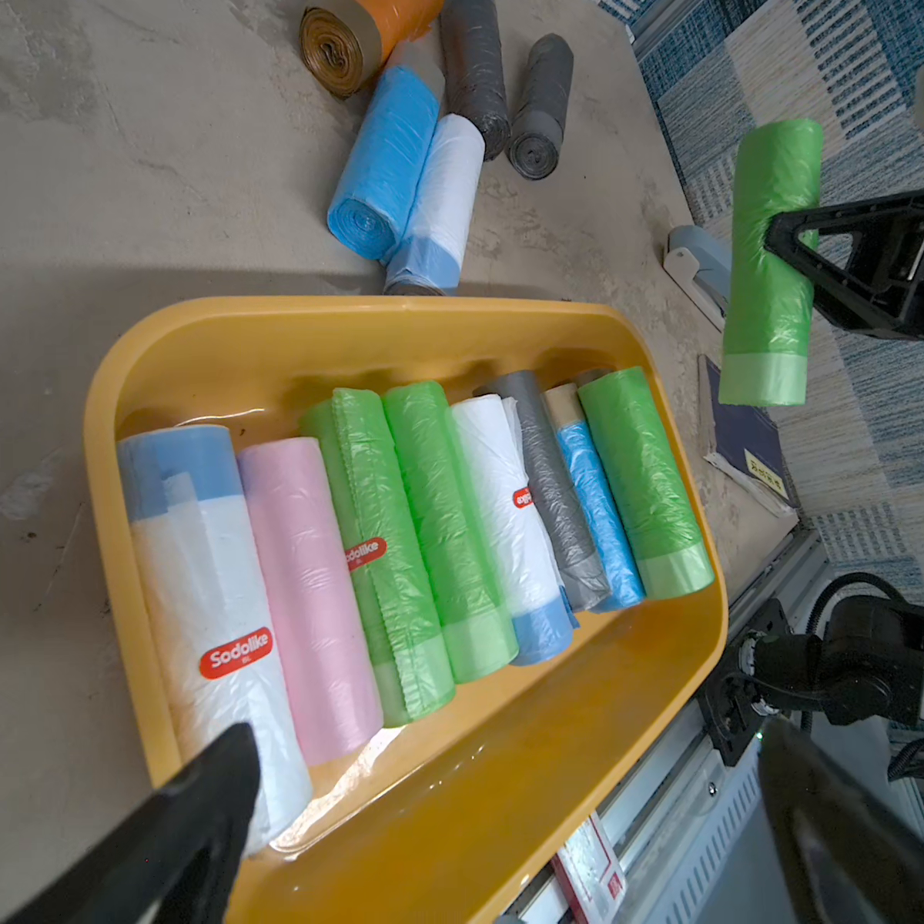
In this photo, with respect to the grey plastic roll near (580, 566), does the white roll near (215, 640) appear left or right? left
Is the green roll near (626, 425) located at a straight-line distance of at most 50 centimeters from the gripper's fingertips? yes
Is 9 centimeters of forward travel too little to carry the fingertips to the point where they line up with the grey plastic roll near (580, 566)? yes
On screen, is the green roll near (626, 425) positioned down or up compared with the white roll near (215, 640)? up
